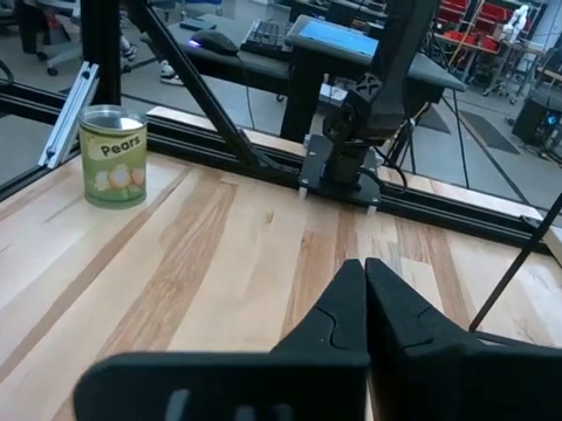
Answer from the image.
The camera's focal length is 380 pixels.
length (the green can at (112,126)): 12 centimetres
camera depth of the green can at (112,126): 40 centimetres
